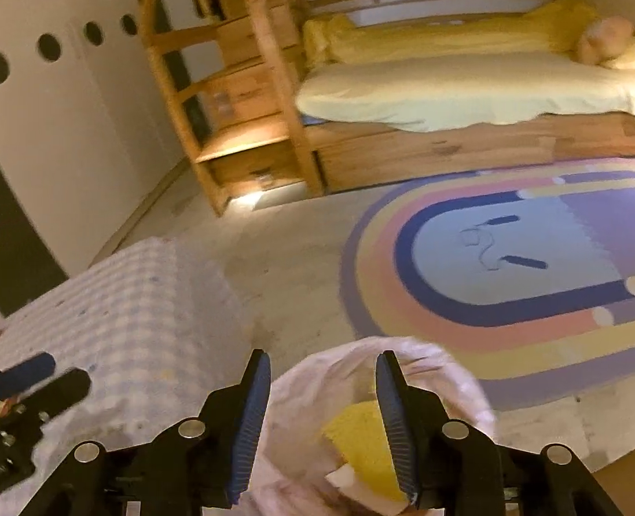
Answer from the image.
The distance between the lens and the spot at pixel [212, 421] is 81 millimetres.
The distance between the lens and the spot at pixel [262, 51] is 1060 millimetres.
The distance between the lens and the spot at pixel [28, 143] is 1086 millimetres.
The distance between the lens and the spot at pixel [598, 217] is 853 millimetres.
